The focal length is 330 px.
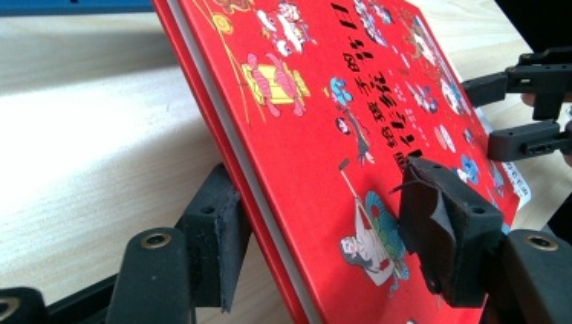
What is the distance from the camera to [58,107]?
0.154m

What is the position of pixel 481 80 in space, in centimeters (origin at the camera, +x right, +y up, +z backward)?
(16.0, 6.7, -26.5)

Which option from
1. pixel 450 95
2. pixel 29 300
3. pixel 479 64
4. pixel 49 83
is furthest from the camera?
pixel 479 64

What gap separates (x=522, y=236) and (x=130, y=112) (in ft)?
0.548

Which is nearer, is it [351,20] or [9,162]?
[9,162]

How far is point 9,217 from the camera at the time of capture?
5.09 inches

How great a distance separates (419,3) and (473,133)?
0.207 metres

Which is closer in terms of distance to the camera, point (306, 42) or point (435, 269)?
point (435, 269)

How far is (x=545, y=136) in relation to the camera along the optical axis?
20.5cm

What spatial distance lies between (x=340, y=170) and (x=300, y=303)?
0.038 meters

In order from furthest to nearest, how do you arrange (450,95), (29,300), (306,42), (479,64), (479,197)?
1. (479,64)
2. (450,95)
3. (306,42)
4. (479,197)
5. (29,300)

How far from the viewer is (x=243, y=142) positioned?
78mm

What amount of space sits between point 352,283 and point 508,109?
0.363 m

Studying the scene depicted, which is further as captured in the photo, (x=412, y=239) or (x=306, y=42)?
(x=306, y=42)

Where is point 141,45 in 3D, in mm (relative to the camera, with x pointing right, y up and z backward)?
(-80, 65, -187)

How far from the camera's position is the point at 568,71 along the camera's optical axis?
0.778 feet

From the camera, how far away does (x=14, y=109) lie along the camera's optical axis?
14.6 cm

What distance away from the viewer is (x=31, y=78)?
0.155 metres

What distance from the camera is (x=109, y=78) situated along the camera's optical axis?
0.560 ft

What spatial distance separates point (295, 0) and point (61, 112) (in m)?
0.116

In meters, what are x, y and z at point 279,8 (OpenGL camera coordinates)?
(-0.002, 0.055, -0.120)

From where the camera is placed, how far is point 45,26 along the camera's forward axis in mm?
168

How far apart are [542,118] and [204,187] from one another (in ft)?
0.995
